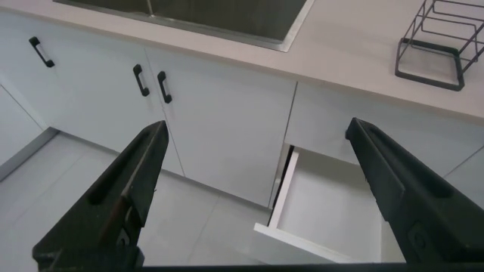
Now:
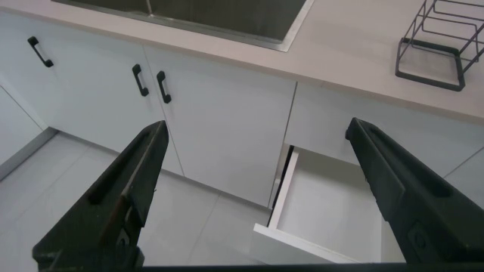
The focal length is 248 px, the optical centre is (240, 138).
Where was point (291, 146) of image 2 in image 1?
[291, 146]
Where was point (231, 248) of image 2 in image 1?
[231, 249]
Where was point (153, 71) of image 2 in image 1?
[154, 71]
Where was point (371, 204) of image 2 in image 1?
[371, 204]
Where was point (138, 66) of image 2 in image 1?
[138, 66]
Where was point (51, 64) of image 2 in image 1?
[52, 64]
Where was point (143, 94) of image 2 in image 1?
[143, 94]
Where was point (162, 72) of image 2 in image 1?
[162, 73]
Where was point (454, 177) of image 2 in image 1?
[453, 177]
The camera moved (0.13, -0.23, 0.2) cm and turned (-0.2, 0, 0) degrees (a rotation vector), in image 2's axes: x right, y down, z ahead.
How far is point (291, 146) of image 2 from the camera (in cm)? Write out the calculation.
Match in image 1: (291, 146)
Lens distortion: small
Corrected for the turn = (291, 146) rotated by (0.2, 0, 0) degrees = (291, 145)
Disparity in y = 145 - 146 = -1 px, too small to triangulate
Estimated depth: about 71.2 cm
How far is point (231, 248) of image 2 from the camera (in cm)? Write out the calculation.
Match in image 1: (231, 249)
Lens distortion: small
Corrected for the turn = (231, 249) rotated by (0.2, 0, 0) degrees = (231, 248)
Disparity in x = 231 - 231 = 0 px, too small to triangulate
Estimated depth: about 102.4 cm
